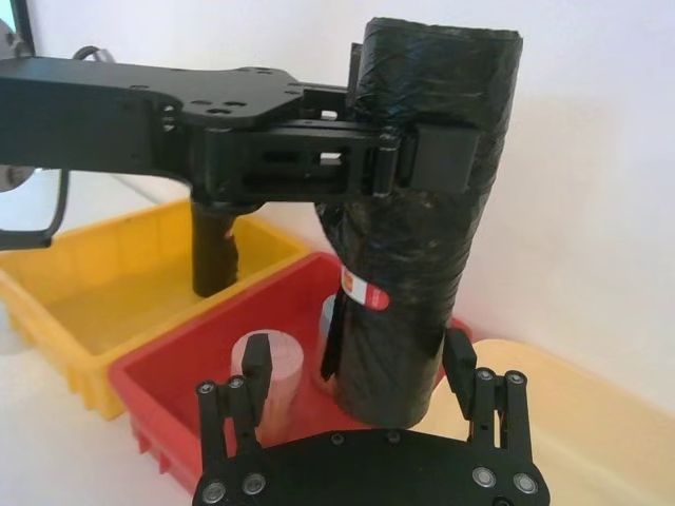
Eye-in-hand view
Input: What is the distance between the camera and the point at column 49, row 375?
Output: about 0.339 metres
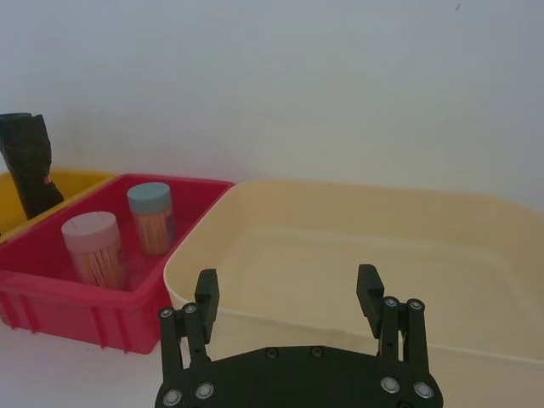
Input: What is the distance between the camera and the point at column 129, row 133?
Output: about 0.479 metres
